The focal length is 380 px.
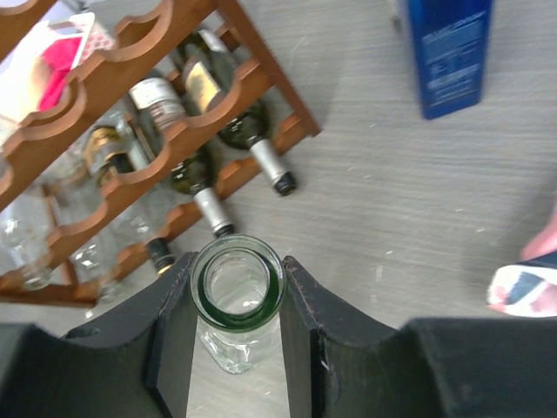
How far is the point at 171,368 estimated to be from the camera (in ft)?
0.288

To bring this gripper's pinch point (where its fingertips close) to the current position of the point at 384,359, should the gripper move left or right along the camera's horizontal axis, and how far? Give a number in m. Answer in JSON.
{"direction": "right", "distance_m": 0.029}

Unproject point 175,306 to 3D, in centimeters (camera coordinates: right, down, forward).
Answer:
(-2.6, 2.4, 9.1)

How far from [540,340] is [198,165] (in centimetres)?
46.5

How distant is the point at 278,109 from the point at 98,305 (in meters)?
0.381

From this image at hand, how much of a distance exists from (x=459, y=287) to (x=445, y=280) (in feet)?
0.046

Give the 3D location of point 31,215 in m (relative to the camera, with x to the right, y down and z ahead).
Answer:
(-0.298, 0.008, 0.428)

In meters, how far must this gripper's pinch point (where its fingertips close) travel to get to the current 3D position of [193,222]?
0.376

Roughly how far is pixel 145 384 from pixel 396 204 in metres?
0.388

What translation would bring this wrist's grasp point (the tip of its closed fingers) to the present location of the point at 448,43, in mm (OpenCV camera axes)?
(155, -155, 172)

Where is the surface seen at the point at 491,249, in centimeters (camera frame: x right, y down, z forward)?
(20.2, 3.9, 37.6)

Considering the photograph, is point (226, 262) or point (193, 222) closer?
point (226, 262)

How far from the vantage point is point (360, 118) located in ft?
1.528

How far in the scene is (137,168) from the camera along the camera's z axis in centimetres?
50.9

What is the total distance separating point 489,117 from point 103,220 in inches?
17.01

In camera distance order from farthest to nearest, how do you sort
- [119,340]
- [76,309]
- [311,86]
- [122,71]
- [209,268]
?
[76,309] → [311,86] → [122,71] → [209,268] → [119,340]

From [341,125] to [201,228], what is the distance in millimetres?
227

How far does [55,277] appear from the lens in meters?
0.550

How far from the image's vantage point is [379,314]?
397 millimetres

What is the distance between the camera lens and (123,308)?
0.086m

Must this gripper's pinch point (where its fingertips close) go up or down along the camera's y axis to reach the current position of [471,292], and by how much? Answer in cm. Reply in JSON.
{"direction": "down", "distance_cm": 5.9}

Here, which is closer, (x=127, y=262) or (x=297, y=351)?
(x=297, y=351)

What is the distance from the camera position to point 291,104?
41.4cm

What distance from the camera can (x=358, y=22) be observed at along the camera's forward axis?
0.505 m

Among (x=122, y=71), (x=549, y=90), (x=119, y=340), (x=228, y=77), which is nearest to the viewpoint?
(x=119, y=340)

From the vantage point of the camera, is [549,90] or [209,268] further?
[549,90]

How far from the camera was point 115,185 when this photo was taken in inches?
15.14
